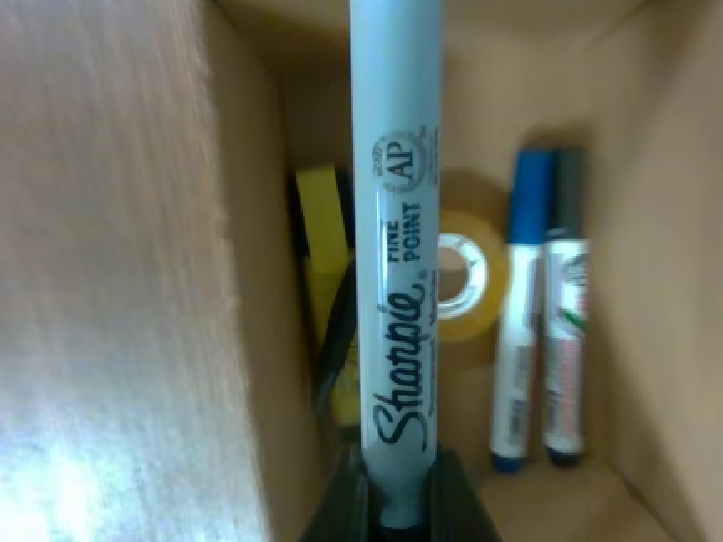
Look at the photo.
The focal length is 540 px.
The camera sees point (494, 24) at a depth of 19cm.
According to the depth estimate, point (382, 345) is 7cm from the camera.
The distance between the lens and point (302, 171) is 22cm.
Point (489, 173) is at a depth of 23cm.
